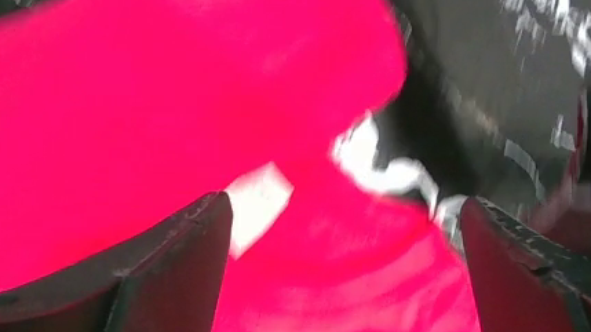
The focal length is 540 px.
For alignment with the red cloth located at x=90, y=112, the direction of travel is left.
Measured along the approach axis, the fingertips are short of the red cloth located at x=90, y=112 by 7 cm.
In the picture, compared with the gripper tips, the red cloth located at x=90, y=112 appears higher.
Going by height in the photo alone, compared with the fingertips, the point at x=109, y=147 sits higher.
